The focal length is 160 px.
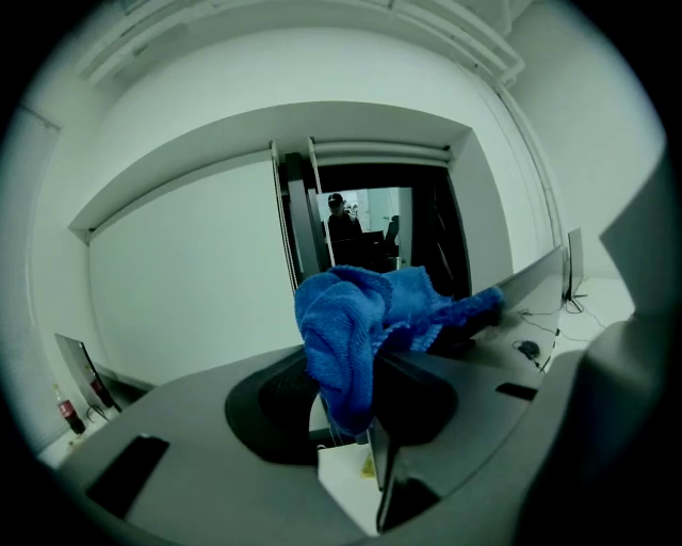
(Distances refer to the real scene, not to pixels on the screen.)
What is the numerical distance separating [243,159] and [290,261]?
1.378 ft

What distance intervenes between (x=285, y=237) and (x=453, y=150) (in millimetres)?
915

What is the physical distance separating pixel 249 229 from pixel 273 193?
0.142 metres

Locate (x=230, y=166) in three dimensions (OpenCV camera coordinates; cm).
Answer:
(-38.7, -36.8, 45.5)

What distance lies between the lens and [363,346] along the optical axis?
0.074 metres

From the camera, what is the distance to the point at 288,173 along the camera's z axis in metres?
0.565

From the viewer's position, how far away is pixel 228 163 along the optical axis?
454 mm

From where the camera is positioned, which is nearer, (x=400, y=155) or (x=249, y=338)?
(x=249, y=338)

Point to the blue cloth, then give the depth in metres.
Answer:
(357, 330), 0.075 metres

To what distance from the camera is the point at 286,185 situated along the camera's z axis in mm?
572

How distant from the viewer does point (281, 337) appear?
0.481 m

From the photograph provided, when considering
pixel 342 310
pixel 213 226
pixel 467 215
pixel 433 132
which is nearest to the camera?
pixel 342 310

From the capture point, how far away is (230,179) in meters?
0.456

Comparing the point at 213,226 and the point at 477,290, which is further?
the point at 477,290

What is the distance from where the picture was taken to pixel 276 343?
47.8 cm

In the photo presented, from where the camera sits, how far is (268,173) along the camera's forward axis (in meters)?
0.477

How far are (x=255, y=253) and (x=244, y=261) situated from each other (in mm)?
44

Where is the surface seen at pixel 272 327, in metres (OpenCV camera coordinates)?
(-0.212, 0.189, 0.477)
